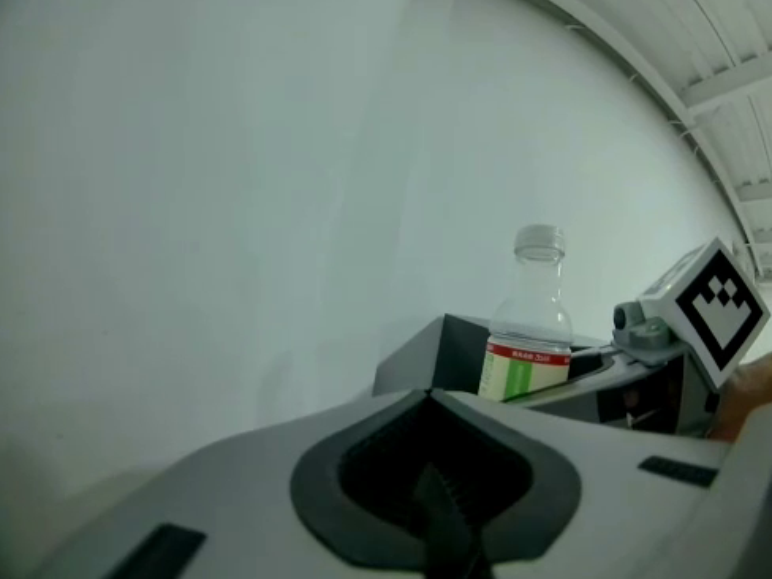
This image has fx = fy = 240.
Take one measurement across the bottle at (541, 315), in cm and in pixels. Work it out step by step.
True size ≈ 5.2 cm
Edge pixels: (499, 309), (568, 320)
Size in the image = √((568 - 499)² + (320 - 309)²) = 70 px
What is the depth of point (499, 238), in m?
0.71
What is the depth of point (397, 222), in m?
0.57
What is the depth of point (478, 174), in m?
0.69
